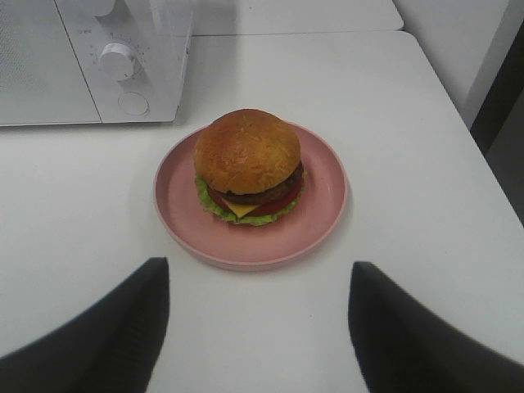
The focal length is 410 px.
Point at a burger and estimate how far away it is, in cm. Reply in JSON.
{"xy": [247, 164], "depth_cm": 36.6}
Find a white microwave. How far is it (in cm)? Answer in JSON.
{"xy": [91, 57], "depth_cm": 45.0}
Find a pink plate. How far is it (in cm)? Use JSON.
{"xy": [323, 209], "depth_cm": 43.4}
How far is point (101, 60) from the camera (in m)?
0.44
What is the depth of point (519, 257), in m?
0.39
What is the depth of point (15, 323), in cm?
36.2
